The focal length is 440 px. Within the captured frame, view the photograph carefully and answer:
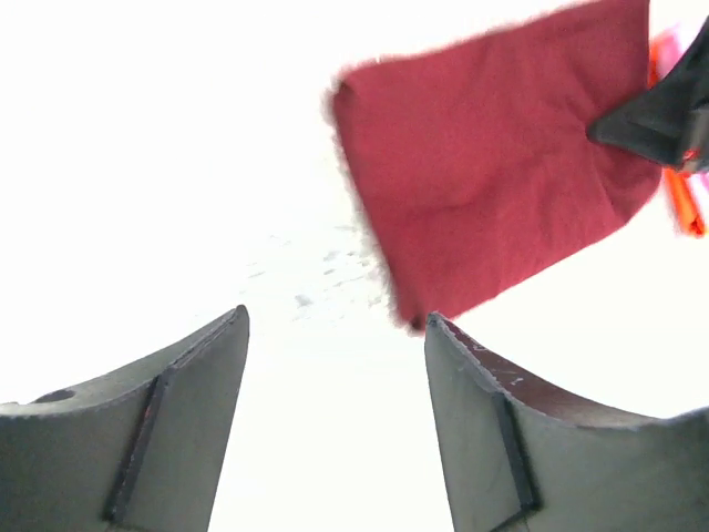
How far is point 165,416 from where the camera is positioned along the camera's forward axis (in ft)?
0.28

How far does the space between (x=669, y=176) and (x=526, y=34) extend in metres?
0.25

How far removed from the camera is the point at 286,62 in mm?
292

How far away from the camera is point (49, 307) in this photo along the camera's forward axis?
24.5 cm

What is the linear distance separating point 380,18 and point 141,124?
0.615 ft

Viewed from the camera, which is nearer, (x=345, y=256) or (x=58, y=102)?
(x=58, y=102)

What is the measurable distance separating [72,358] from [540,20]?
0.42 m

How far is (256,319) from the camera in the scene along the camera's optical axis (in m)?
0.29

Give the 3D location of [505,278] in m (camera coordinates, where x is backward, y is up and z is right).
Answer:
(-0.368, -0.008, 0.130)

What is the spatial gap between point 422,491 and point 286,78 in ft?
1.10

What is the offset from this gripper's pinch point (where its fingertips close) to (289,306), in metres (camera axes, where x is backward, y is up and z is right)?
(-0.153, -0.008, -0.038)

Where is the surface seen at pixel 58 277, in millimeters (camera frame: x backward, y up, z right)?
(-246, -5, -169)

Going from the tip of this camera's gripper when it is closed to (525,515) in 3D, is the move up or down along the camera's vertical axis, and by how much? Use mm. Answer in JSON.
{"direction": "down", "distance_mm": 22}

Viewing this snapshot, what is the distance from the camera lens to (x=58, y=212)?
0.802 ft

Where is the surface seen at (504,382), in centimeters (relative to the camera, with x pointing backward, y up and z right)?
(-8.6, -2.3, 3.0)

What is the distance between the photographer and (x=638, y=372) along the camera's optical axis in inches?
18.17

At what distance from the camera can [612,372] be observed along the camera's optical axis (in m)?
0.44

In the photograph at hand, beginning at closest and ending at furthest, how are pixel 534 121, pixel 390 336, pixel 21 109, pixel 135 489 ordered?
pixel 135 489, pixel 21 109, pixel 390 336, pixel 534 121

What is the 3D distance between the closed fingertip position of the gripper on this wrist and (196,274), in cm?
15.9

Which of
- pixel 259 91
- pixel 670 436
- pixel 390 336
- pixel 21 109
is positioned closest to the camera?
pixel 670 436

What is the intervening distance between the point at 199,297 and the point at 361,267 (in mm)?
116

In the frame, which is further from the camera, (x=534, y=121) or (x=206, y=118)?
(x=534, y=121)

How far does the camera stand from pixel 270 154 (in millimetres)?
292

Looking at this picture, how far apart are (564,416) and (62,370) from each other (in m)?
0.28

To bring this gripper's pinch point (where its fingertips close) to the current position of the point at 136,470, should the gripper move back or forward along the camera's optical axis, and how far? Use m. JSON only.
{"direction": "back", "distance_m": 0.074}

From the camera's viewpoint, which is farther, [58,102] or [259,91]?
[259,91]

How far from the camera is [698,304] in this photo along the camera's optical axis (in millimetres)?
500
